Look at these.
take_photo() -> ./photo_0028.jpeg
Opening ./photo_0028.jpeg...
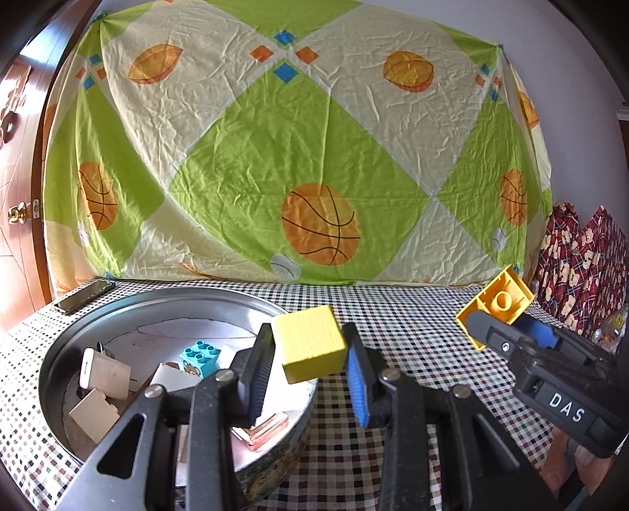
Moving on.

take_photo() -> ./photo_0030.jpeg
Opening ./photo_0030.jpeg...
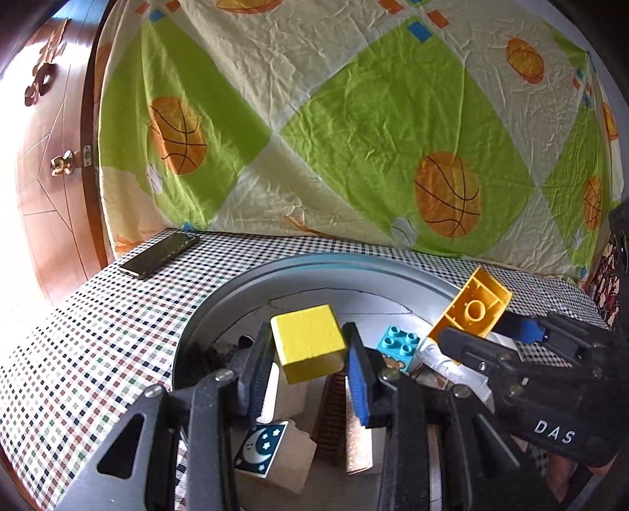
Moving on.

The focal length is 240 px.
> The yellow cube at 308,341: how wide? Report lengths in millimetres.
29
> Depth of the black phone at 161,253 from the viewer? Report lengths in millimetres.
359
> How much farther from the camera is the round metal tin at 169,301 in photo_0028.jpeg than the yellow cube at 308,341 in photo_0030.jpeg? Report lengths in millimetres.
187
